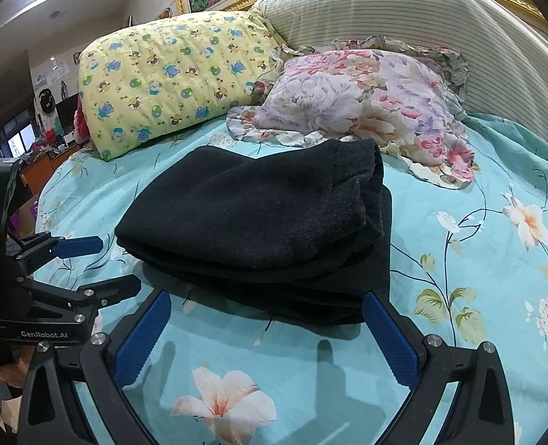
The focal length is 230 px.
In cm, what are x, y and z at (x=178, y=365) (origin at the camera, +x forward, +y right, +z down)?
(13.5, -7.0, 10.6)

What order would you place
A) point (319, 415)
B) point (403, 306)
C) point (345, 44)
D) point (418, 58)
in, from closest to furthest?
point (319, 415) < point (403, 306) < point (418, 58) < point (345, 44)

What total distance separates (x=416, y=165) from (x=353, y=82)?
0.18 metres

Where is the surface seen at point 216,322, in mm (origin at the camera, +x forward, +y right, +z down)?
(165, -44, 78)

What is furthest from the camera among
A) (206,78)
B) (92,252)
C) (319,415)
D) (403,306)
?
(206,78)

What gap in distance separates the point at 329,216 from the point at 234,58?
0.51m

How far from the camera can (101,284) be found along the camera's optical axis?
123 millimetres

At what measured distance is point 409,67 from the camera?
0.28 m

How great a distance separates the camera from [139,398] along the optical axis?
4.35 inches

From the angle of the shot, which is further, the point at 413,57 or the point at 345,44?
the point at 345,44

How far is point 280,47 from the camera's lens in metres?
0.47

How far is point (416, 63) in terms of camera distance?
27.7 centimetres

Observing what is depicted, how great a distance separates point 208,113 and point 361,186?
1.464ft

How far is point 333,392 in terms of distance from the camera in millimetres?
116

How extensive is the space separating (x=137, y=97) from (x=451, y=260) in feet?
1.86

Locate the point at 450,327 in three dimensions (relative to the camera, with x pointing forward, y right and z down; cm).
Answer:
(12.4, 13.7, 8.0)

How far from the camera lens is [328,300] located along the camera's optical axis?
0.13 metres

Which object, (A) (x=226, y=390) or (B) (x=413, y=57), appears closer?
(A) (x=226, y=390)

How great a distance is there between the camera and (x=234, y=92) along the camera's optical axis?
449mm

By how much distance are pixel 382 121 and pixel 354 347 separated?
1.039ft

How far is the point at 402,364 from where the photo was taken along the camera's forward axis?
6.6 centimetres

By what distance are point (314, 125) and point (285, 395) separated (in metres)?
0.39

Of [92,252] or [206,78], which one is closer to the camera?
[92,252]
